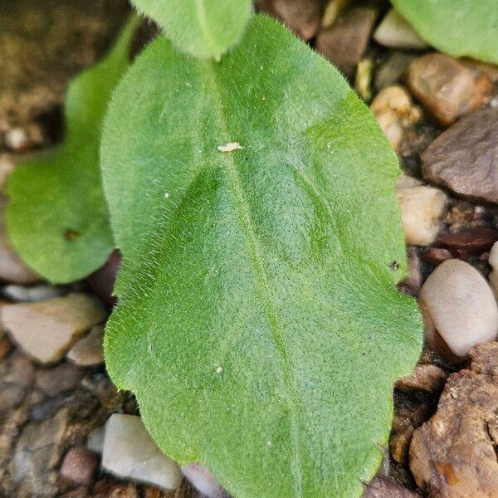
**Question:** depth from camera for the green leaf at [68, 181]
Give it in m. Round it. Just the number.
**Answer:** 0.16

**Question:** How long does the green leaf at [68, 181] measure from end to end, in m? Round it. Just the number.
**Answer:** 0.05

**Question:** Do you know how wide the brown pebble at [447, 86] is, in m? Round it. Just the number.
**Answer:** 0.01

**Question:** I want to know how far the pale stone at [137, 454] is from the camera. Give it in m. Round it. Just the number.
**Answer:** 0.13

